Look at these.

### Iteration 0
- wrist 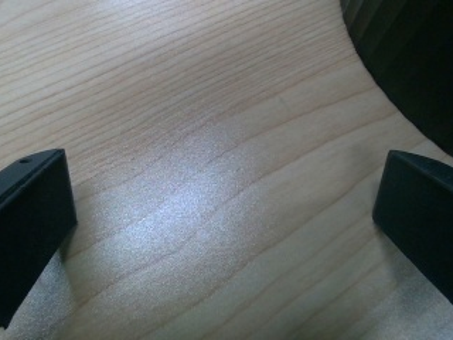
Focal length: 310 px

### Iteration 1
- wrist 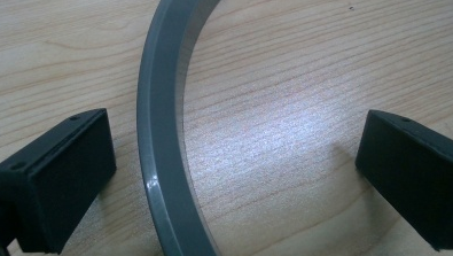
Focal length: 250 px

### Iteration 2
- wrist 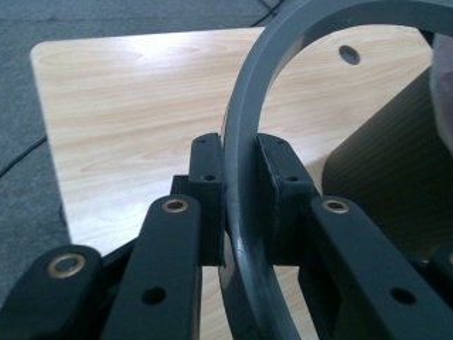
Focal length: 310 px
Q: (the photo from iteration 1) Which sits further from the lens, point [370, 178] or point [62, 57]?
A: point [62, 57]
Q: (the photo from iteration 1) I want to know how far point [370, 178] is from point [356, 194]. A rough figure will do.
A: 1cm
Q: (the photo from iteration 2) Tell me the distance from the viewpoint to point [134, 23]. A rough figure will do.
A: 129cm
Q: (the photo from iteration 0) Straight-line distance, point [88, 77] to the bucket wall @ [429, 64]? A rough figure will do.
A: 12cm
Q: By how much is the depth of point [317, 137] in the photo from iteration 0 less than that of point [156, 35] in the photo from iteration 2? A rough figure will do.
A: 37cm
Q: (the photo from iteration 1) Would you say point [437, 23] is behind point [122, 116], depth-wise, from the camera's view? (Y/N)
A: Y
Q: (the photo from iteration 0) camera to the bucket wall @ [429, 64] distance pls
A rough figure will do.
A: 10cm
